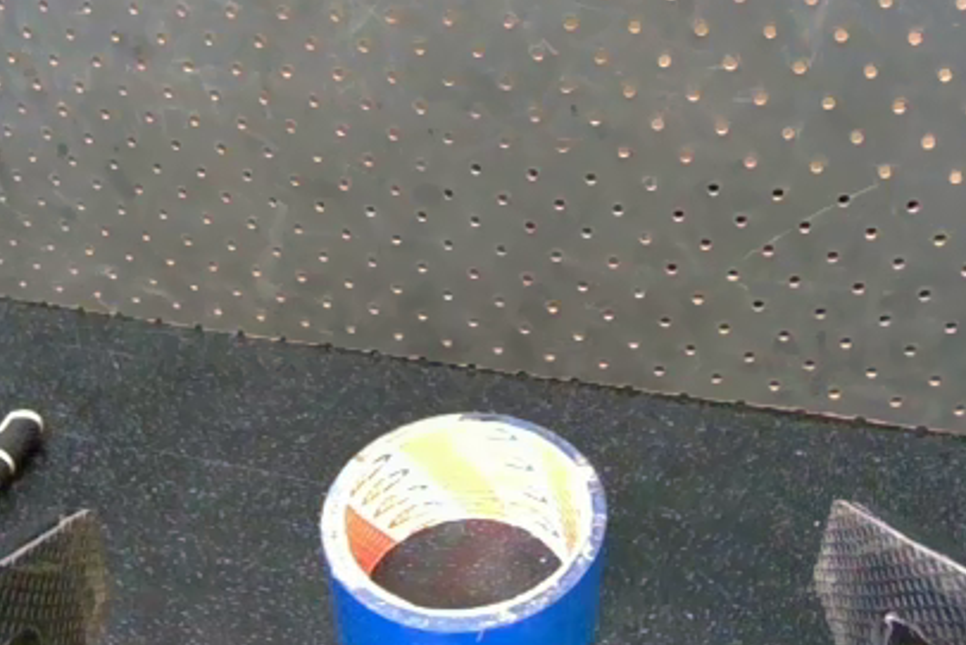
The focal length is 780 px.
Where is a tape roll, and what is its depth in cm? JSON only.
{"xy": [462, 465], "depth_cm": 28.5}
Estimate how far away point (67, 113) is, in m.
0.397
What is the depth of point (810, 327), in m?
0.338
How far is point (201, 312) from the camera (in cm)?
42.7
